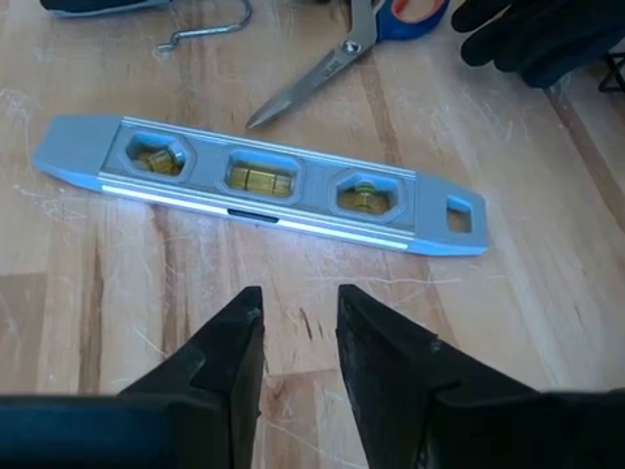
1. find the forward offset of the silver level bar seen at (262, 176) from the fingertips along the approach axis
Along the gripper's pointing direction, the silver level bar seen at (262, 176) lies ahead of the fingertips by 4.4 in.
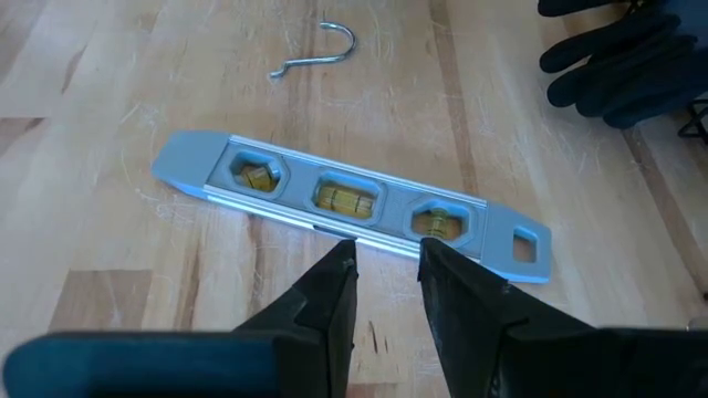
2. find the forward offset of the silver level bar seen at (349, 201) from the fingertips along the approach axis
Along the gripper's pointing direction, the silver level bar seen at (349, 201) lies ahead of the fingertips by 3.7 in.
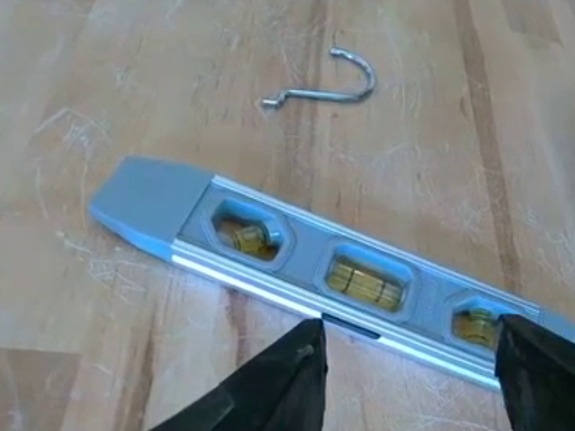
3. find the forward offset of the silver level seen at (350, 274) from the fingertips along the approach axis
Along the gripper's pointing direction, the silver level seen at (350, 274) lies ahead of the fingertips by 3.9 in.
